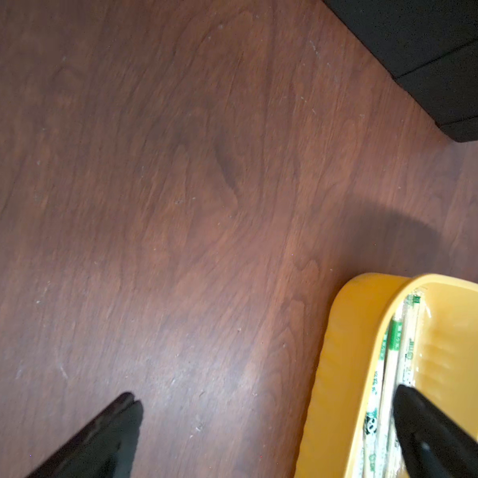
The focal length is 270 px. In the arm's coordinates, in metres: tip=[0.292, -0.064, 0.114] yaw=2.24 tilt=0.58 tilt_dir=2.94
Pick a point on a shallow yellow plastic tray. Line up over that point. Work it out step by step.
Shallow yellow plastic tray: at (458, 337)
Where the gripper would land: (206, 304)
Error right in the picture ≈ 0.252 m
Error up in the picture ≈ -0.062 m
Picture right, in the arm's axes = (cos(yaw), sin(yaw)) = (cos(2.24), sin(2.24)) = (-0.620, 0.784)
Picture up, in the arm's axes = (-sin(yaw), cos(yaw)) = (-0.784, -0.620)
Move = error right × picture right + error up × picture up = 0.252 × (-0.620, 0.784) + (-0.062) × (-0.784, -0.620) = (-0.108, 0.236) m
Target = tip + move = (0.292, -0.064) + (-0.108, 0.236) = (0.184, 0.172) m
Distance to move = √((-0.108)² + 0.236²) = 0.260 m
Lined up to begin with (within 0.02 m)? 0.260 ≥ 0.02, so no
